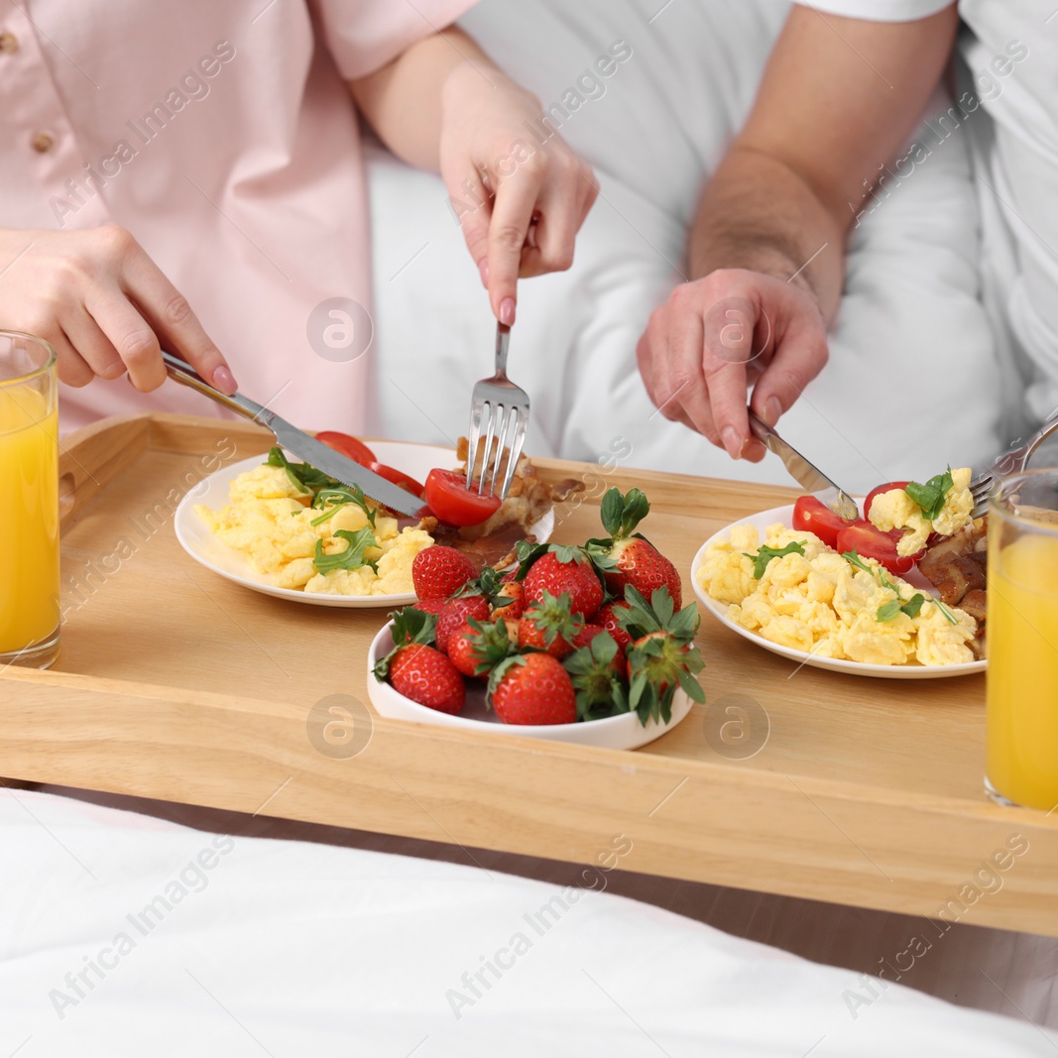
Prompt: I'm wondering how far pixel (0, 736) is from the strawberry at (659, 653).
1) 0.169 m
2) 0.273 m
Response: 2) 0.273 m

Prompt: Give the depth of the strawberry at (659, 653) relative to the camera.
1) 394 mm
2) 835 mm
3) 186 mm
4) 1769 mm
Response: 2) 835 mm

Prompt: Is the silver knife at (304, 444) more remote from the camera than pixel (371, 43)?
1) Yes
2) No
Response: 2) No

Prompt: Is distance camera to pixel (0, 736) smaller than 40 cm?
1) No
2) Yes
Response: 1) No

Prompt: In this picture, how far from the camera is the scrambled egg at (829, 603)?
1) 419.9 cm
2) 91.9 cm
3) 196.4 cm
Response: 2) 91.9 cm

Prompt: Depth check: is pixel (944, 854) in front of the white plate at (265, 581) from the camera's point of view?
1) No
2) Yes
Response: 2) Yes

